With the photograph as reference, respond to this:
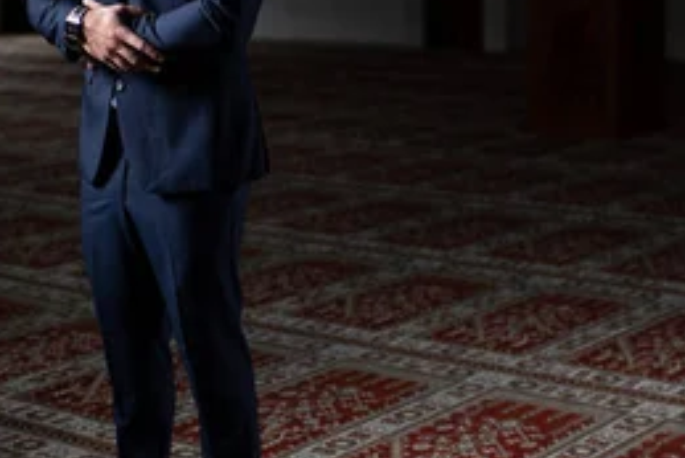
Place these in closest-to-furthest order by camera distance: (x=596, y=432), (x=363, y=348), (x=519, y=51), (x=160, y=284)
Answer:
(x=160, y=284), (x=596, y=432), (x=363, y=348), (x=519, y=51)

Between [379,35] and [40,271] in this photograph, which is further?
[379,35]

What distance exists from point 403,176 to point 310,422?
392cm

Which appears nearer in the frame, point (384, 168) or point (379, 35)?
point (384, 168)

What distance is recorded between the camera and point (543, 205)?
732 centimetres

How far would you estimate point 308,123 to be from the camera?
10.1 metres

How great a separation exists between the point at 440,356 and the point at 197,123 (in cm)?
215

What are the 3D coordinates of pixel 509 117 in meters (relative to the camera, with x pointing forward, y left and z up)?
(10.25, -0.95, 0.63)

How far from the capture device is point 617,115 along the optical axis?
9.28m

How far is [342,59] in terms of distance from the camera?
46.6 feet

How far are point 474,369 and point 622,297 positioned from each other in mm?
1010

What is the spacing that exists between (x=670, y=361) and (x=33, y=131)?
18.6 feet

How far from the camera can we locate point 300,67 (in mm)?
13542

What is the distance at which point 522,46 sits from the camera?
594 inches

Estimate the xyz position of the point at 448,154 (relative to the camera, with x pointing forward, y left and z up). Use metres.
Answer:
(8.78, -0.51, 0.36)

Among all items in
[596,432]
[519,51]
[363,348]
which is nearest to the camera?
[596,432]

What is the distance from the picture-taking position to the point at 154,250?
9.71ft

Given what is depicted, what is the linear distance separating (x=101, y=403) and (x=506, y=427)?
0.99 m

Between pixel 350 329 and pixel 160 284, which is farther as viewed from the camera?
pixel 350 329

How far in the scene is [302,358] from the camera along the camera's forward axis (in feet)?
16.1

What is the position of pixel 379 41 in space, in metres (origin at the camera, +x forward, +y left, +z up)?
(15.74, -0.32, 1.64)

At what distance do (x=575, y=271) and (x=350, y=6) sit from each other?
33.5 ft

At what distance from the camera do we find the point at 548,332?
5.16 metres
